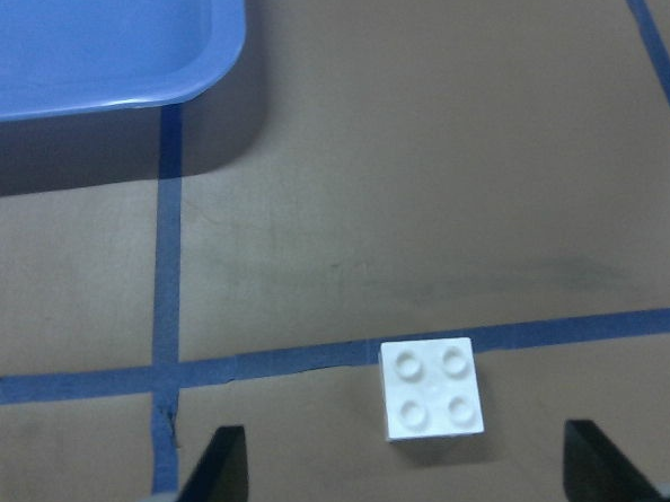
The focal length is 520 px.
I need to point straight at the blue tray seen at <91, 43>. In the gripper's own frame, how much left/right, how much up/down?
Left: 14.6 cm, then up: 14.7 cm.

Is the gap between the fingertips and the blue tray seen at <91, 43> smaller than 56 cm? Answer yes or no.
Yes.

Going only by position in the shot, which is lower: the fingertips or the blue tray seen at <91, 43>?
The fingertips.

